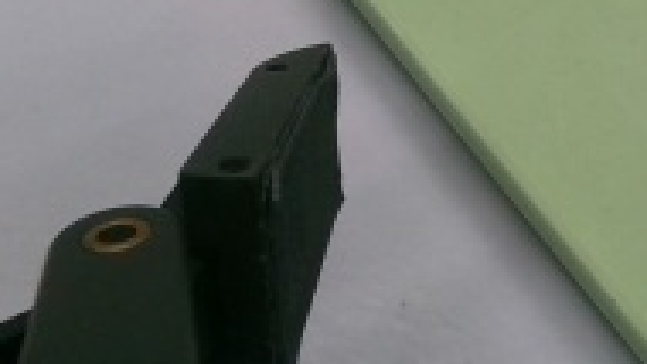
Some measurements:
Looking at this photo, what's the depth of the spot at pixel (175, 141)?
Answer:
0.179 m
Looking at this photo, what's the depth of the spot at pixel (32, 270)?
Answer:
0.166 m
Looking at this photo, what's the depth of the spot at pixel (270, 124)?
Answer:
0.085 m
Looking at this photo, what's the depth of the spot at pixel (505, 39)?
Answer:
0.192 m
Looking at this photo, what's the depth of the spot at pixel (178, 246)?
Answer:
0.073 m
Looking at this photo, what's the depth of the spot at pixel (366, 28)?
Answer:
0.195 m
